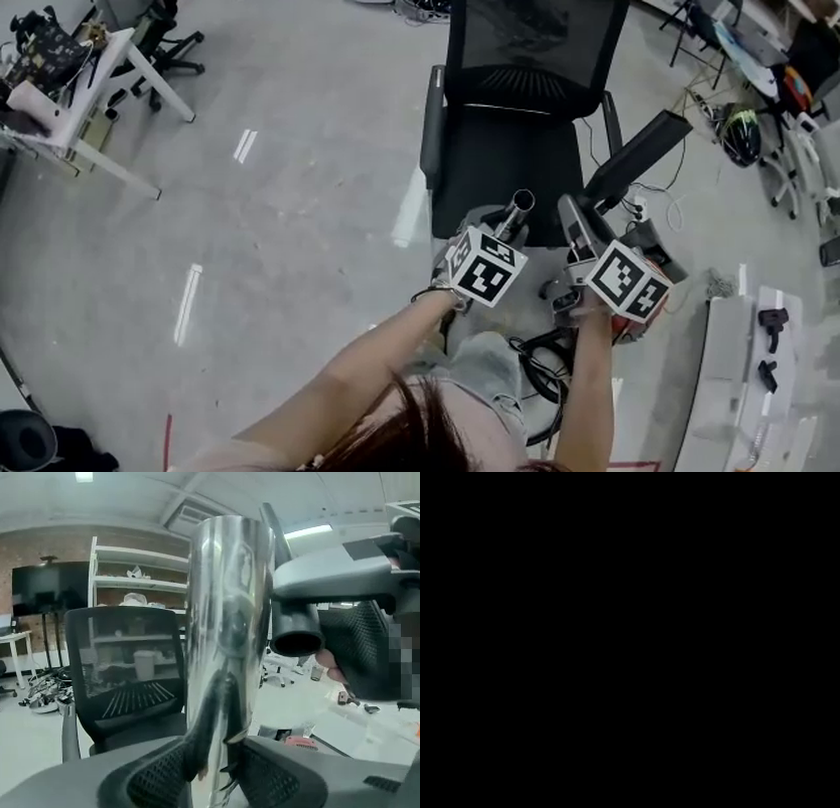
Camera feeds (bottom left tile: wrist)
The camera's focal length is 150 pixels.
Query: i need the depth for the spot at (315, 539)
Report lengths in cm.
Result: 286cm
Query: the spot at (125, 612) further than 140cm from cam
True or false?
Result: false
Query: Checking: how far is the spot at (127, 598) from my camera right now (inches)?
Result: 86in
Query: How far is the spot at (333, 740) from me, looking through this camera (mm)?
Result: 967mm
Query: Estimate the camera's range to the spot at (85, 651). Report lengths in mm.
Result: 480mm
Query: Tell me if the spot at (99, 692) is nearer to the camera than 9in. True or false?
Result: false
